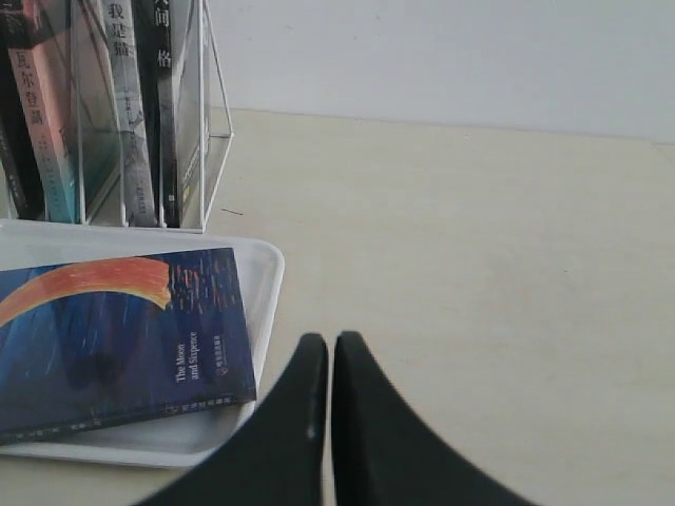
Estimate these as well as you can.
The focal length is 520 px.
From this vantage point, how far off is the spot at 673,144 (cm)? 65.0 cm
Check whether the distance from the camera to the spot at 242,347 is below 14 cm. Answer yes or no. no
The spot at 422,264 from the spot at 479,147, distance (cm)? 24.7 cm
